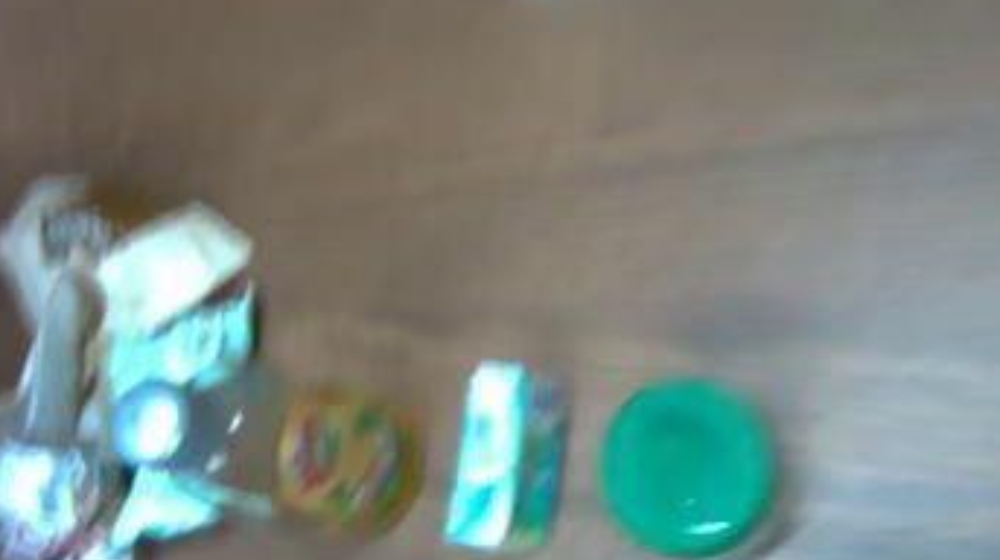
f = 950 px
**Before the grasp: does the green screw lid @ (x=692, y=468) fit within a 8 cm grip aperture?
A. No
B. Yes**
B. Yes

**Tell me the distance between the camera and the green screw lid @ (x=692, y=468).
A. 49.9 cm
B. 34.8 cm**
B. 34.8 cm

